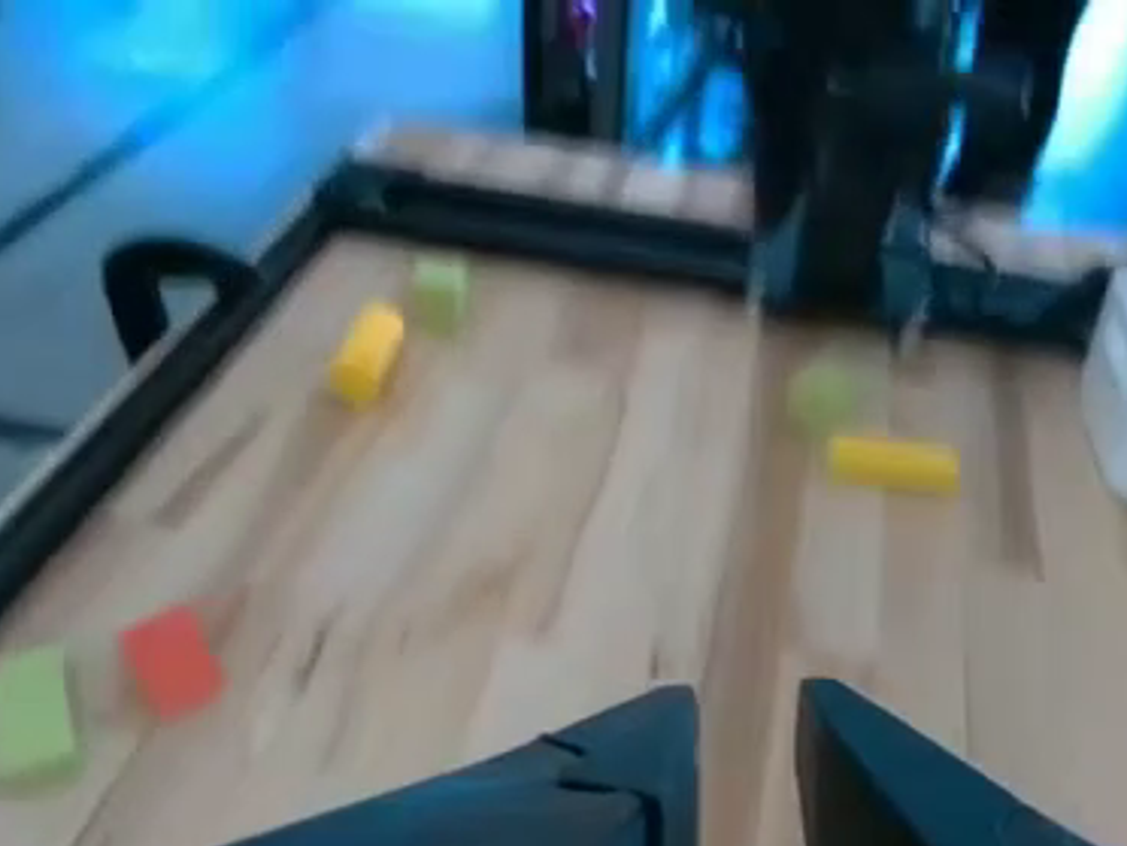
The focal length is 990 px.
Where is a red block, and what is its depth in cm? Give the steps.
Position in the image: (165, 647)
Opposite edges: (149, 618), (196, 710)
Size in the image = √((196 - 149)² + (710 - 618)²) = 103 px
Real size ≈ 4.6 cm
Distance from the camera = focal length × real size / size in the image = 990 × 4.6 / 103 = 44.2 cm
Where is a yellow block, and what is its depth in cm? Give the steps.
Position in the image: (892, 465)
Opposite edges: (829, 458), (959, 471)
Size in the image = √((959 - 829)² + (471 - 458)²) = 131 px
Real size ≈ 7.3 cm
Distance from the camera = focal length × real size / size in the image = 990 × 7.3 / 131 = 55.2 cm
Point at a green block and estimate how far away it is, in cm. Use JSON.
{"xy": [28, 708], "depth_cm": 40.3}
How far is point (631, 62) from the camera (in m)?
2.14
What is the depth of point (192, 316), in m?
0.60
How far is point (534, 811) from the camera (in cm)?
6.9
